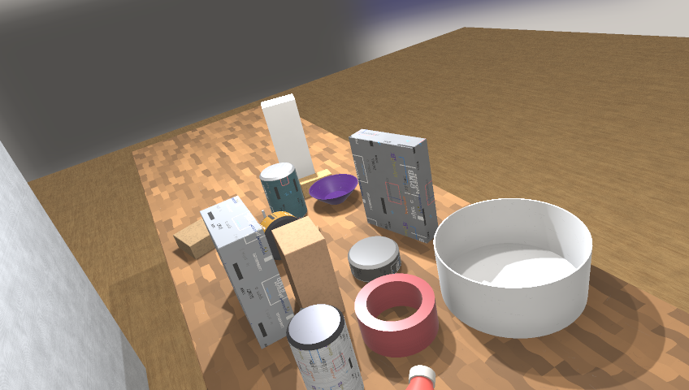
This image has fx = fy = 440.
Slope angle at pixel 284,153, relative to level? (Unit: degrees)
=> approximately 90 deg
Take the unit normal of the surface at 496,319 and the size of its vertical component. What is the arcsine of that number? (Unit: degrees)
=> approximately 1 deg
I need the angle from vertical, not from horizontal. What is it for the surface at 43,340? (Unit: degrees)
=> approximately 0 deg
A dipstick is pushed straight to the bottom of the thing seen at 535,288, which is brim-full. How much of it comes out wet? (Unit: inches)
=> approximately 3 inches
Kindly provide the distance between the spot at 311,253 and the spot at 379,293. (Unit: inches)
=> approximately 5 inches
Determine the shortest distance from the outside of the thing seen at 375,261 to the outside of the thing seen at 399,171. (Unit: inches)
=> approximately 2 inches
